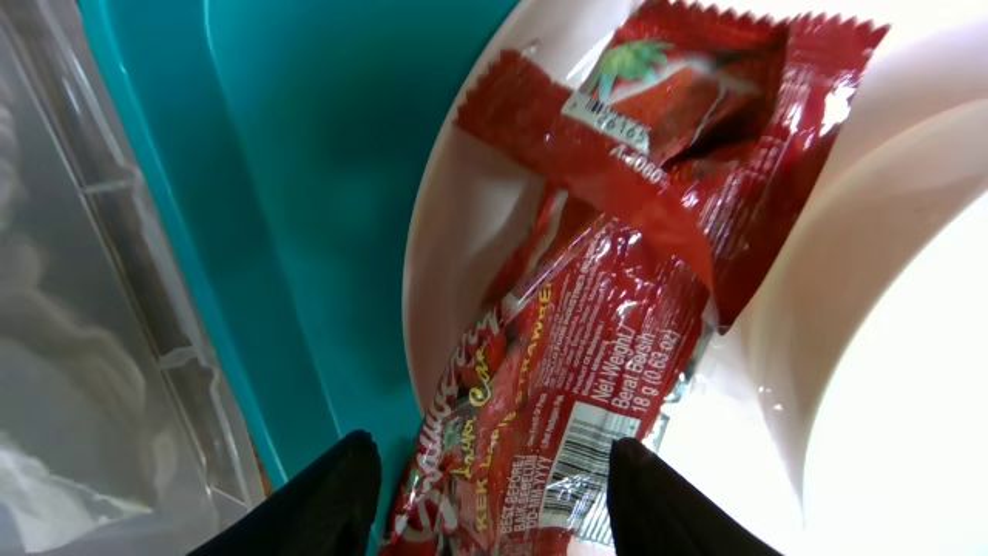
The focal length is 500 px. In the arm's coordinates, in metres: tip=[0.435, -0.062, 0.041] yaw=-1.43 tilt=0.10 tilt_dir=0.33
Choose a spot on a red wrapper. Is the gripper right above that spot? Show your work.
Red wrapper: at (687, 178)
Spot straight below the gripper: (491, 437)
Gap right in the picture ≈ 0.032 m
Gap up in the picture ≈ 0.051 m
Picture right, in the arm's axes = (cos(yaw), sin(yaw)) = (cos(-1.43), sin(-1.43)) = (0.140, -0.990)
Picture up, in the arm's axes = (-sin(yaw), cos(yaw)) = (0.990, 0.140)
Move = gap right × picture right + gap up × picture up = 0.032 × (0.140, -0.990) + 0.051 × (0.990, 0.140) = (0.055, -0.025) m
Goal = tip + move = (0.435, -0.062) + (0.055, -0.025) = (0.490, -0.087) m
Length of the move = √(0.055² + (-0.025)²) = 0.060 m
Lined up (within 0.02 m)? 0.060 ≥ 0.02, so no
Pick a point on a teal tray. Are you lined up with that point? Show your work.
Teal tray: at (283, 94)
Spot straight below the gripper: (491, 437)
Gap right in the picture ≈ -0.048 m
Gap up in the picture ≈ 0.063 m
Picture right, in the arm's axes = (cos(yaw), sin(yaw)) = (cos(-1.43), sin(-1.43)) = (0.140, -0.990)
Picture up, in the arm's axes = (-sin(yaw), cos(yaw)) = (0.990, 0.140)
Move = gap right × picture right + gap up × picture up = -0.048 × (0.140, -0.990) + 0.063 × (0.990, 0.140) = (0.056, 0.056) m
Goal = tip + move = (0.435, -0.062) + (0.056, 0.056) = (0.491, -0.006) m
Length of the move = √(0.056² + 0.056²) = 0.079 m
Lined up (within 0.02 m)? 0.079 ≥ 0.02, so no
